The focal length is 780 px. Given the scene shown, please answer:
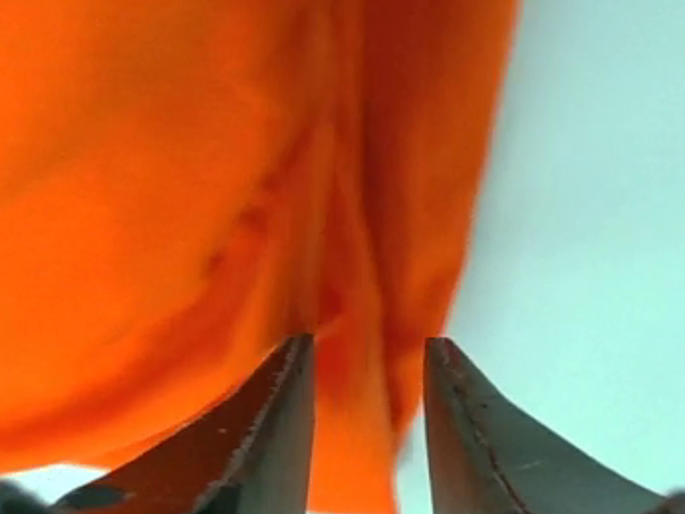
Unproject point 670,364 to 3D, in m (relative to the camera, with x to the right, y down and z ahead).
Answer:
(0.078, 0.025, 0.180)

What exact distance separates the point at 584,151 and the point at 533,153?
0.035 feet

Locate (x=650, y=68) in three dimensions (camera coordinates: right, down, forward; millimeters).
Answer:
(61, -37, 151)

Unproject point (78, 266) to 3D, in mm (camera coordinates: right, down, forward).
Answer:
(-53, 2, 159)

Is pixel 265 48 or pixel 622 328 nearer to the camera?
pixel 265 48

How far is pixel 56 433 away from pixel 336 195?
0.288 ft

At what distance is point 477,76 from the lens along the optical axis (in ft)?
0.475

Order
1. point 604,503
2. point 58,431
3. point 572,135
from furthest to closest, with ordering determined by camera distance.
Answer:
point 58,431 → point 572,135 → point 604,503

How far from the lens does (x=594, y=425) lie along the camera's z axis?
191mm

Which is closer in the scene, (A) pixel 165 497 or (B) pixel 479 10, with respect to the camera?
(A) pixel 165 497

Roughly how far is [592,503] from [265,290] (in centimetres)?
9.9

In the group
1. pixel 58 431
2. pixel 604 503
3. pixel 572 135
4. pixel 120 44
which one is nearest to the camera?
pixel 604 503

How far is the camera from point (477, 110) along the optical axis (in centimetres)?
14.9

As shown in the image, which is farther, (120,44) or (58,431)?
(58,431)

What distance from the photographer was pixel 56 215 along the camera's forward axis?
0.154 metres

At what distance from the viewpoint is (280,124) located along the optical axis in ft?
0.486

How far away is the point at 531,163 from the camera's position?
16.4cm

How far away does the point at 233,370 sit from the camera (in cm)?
16.9

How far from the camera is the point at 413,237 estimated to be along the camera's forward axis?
158 mm

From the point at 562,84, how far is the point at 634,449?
96mm

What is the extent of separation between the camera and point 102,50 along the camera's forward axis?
0.449ft

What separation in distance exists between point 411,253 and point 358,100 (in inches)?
1.29

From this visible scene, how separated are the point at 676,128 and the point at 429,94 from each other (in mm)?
53
